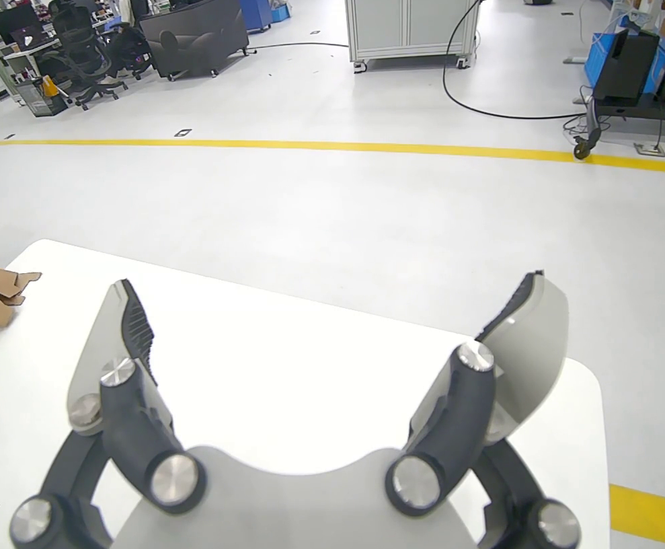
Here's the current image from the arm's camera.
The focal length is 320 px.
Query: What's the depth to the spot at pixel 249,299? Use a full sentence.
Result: From where the picture was taken, the spot at pixel 249,299 is about 1.5 feet away.
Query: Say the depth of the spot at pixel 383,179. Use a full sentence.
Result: The camera is separated from the spot at pixel 383,179 by 5.4 feet.
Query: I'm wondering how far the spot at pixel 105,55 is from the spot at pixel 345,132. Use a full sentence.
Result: The 3D distance between the spot at pixel 345,132 and the spot at pixel 105,55 comes to 8.0 feet.
